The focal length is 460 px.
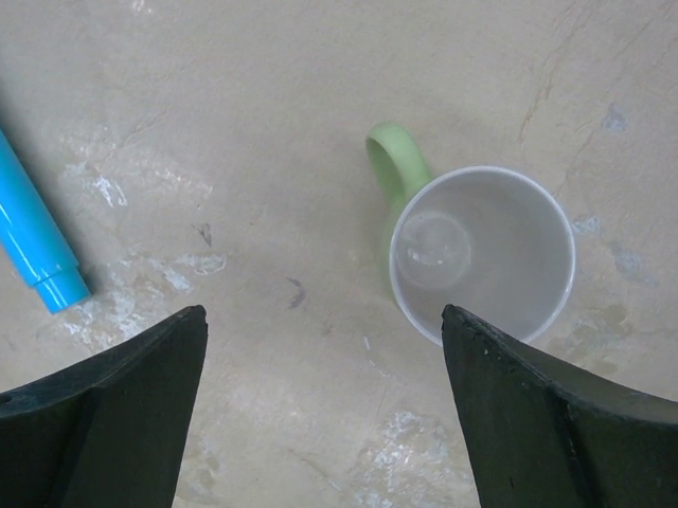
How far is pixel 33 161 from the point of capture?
287 millimetres

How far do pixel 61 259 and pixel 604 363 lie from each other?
0.35 meters

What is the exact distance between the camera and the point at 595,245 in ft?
0.99

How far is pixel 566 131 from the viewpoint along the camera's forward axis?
298 mm

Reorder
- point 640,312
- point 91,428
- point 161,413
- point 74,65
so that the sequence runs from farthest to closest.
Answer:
point 640,312
point 74,65
point 161,413
point 91,428

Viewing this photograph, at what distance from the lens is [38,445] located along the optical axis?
0.07 metres

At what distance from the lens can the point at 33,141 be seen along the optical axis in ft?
0.94

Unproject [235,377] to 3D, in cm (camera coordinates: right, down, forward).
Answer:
(-6.8, 8.1, 29.9)

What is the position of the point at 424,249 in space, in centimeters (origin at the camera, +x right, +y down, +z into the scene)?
(5.5, -0.3, 29.8)

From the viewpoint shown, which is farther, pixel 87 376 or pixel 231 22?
pixel 231 22

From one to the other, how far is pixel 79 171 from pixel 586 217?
32.8 centimetres

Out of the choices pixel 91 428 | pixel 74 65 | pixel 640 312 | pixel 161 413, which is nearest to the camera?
pixel 91 428

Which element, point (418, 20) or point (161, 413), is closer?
point (161, 413)

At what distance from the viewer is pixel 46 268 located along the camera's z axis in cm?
26.4

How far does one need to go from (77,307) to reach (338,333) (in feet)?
0.56

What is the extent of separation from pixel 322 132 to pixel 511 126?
0.12 m

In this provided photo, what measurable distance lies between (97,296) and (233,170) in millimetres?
121

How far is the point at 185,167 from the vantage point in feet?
0.95

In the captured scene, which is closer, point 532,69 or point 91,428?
point 91,428

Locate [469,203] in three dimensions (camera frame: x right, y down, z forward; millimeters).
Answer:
(80, -31, 283)

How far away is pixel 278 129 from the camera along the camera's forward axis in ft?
0.96

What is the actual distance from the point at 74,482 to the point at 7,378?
279 millimetres

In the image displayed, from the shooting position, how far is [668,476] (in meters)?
0.06
